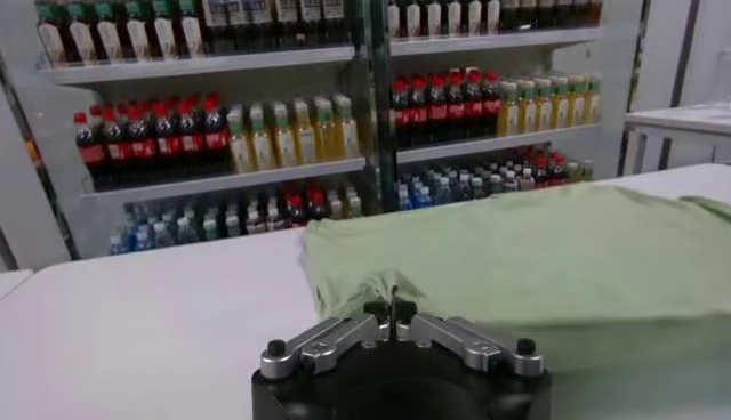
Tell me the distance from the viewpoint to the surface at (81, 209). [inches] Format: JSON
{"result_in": 45.3}
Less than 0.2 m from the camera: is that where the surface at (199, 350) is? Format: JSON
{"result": false}
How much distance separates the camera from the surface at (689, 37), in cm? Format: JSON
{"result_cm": 209.2}
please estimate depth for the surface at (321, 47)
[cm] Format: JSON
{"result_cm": 119.5}
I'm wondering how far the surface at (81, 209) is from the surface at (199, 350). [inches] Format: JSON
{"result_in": 42.9}
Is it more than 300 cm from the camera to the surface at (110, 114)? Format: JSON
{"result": false}
